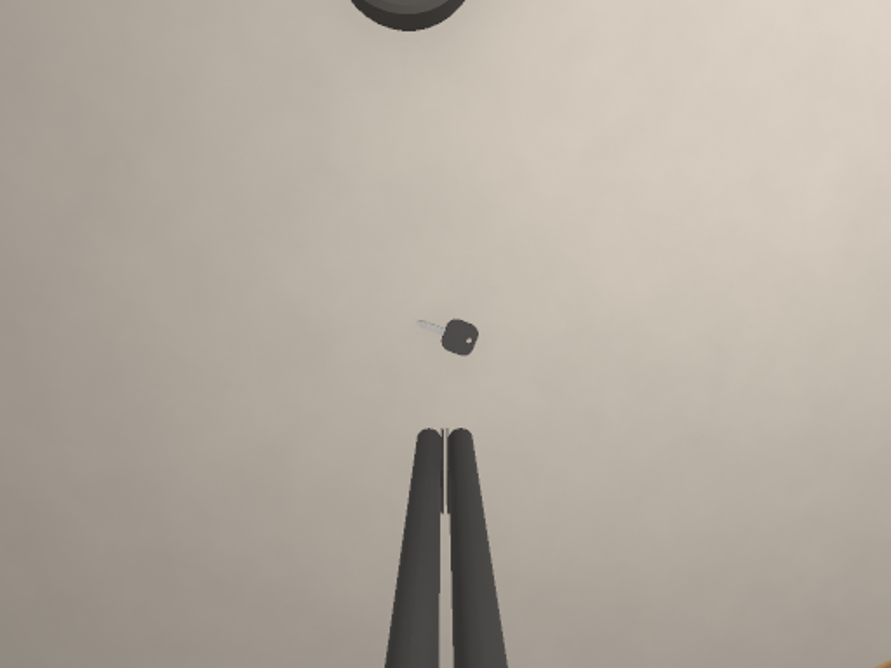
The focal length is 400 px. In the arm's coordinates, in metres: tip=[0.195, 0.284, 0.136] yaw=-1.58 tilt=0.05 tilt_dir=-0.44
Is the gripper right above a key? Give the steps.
Key: pixel (455, 334)
Spot straight below the gripper: (440, 357)
Offset right in the image ≈ 0.011 m
Offset up in the image ≈ 0.017 m
Image right, in the arm's axes = (cos(yaw), sin(yaw)) = (cos(-1.58), sin(-1.58)) = (-0.009, -1.000)
Image up, in the arm's axes = (-sin(yaw), cos(yaw)) = (1.000, -0.009)
Move = offset right * image right + offset up * image up = 0.011 * (-0.009, -1.000) + 0.017 * (1.000, -0.009) = (0.017, -0.011) m
Goal = tip + move = (0.195, 0.284) + (0.017, -0.011) = (0.212, 0.273) m
Length of the move = sqrt(0.017^2 + (-0.011)^2) = 0.02025 m
Lined up (within 0.02 m)? 0.02025 >= 0.02, so no
